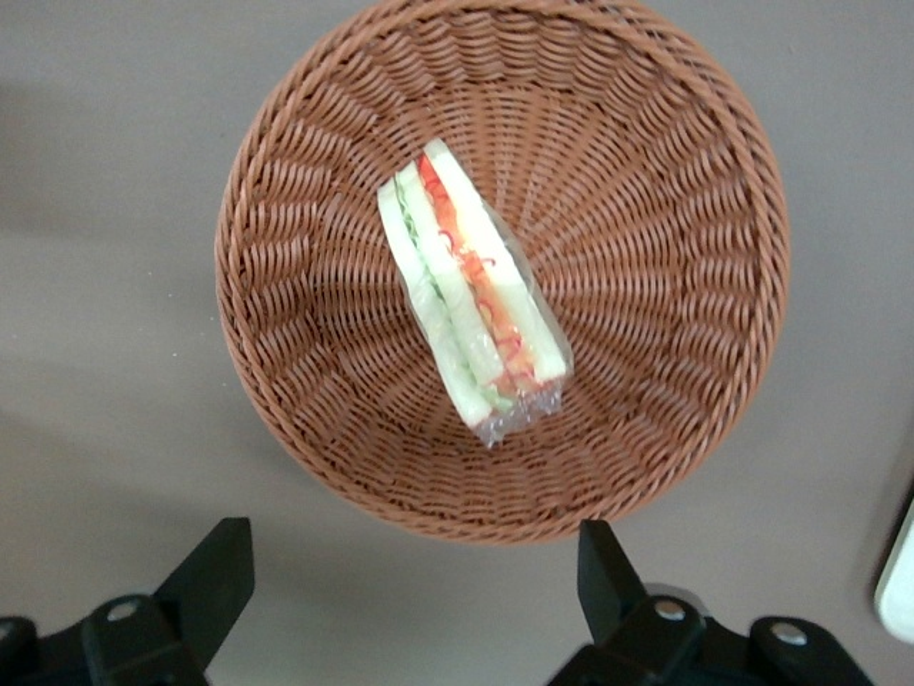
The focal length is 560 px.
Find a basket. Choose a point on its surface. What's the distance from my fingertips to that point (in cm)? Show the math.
Where the fingertips would meet: at (419, 528), depth ~ 16.3 cm
Basket: at (620, 153), depth ~ 30.1 cm
Ahead = object depth - fingertip depth = 30.1 - 16.3 = 13.8 cm
Right of the fingertips ~ 9.9 cm
Down from the fingertips ~ -16.0 cm
Distance = sqrt(ahead**2 + right**2 + down**2) = sqrt(13.8**2 + 9.9**2 + (-16.0)**2) = 23.3 cm
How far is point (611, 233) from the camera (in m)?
0.308
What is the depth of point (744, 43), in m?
0.298
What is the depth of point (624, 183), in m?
0.304
